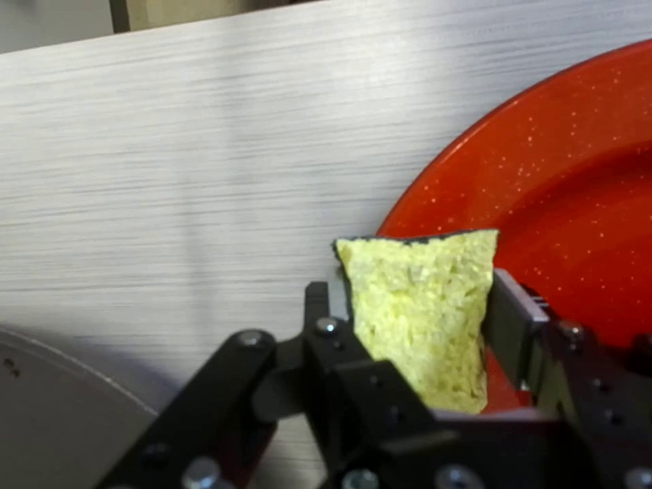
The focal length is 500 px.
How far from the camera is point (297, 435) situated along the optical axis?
23.1 centimetres

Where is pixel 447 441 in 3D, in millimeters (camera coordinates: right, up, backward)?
(20, -32, -81)

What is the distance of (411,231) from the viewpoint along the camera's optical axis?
0.595 feet

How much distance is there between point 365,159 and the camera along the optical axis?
0.202 meters

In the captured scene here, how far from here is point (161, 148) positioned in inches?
8.60

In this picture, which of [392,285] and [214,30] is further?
[214,30]

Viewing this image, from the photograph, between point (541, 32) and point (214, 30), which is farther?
point (214, 30)

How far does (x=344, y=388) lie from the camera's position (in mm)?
98

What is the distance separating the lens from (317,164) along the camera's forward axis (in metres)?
0.206

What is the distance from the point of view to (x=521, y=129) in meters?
0.169

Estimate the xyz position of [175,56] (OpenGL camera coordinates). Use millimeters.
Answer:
(-63, 80, -210)

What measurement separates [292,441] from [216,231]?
104 mm

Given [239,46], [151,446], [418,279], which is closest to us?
[151,446]

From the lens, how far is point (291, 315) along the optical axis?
22.1 cm

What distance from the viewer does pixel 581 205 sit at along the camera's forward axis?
0.180 metres

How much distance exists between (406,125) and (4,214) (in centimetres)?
19.5

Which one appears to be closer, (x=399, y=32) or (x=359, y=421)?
(x=359, y=421)

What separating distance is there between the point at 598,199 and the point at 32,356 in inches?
10.41

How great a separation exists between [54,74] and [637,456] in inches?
9.75

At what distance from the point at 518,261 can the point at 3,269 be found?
0.786 ft

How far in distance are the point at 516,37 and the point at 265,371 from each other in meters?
0.152

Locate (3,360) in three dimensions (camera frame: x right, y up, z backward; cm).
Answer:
(-16.5, -6.0, -25.3)

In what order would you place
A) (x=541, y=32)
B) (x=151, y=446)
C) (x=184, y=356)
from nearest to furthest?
(x=151, y=446) → (x=541, y=32) → (x=184, y=356)
